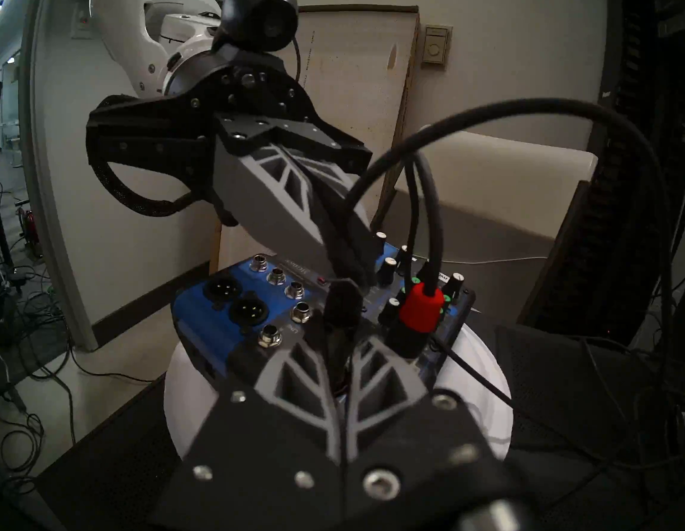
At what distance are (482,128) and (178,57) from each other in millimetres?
989

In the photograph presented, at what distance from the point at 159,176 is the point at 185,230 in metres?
0.287

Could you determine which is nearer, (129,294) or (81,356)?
(81,356)

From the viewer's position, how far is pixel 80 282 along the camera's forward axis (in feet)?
2.887

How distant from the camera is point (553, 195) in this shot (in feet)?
1.901

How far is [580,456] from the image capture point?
160mm

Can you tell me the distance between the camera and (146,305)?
1.177 meters

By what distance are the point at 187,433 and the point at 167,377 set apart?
0.156 feet

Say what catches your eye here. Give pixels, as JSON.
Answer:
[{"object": "aux cable", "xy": [340, 322]}, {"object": "blue mixer", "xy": [226, 322]}]

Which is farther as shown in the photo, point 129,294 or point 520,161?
point 129,294

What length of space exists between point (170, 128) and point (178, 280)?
1.407m

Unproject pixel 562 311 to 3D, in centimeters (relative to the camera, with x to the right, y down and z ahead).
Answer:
(74.4, 15.6, 90.5)

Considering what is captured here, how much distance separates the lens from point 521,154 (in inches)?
25.28

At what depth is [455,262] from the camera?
1.098 meters

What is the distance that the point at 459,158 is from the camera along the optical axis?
73.9 cm

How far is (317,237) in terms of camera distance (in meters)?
0.093

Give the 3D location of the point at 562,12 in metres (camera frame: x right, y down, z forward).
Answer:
(0.686, -0.781, 0.662)

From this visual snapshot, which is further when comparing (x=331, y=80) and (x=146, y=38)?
(x=331, y=80)
